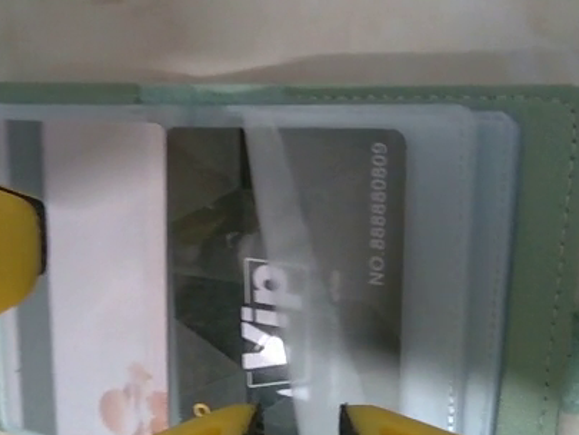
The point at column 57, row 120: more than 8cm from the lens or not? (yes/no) yes
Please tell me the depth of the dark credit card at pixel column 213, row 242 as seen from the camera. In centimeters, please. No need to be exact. approximately 12cm
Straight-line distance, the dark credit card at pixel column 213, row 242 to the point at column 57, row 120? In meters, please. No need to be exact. approximately 0.05m
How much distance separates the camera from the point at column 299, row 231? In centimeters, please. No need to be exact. approximately 11cm
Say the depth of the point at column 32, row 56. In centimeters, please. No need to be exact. approximately 16cm
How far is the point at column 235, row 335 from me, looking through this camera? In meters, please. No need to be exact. approximately 0.13m
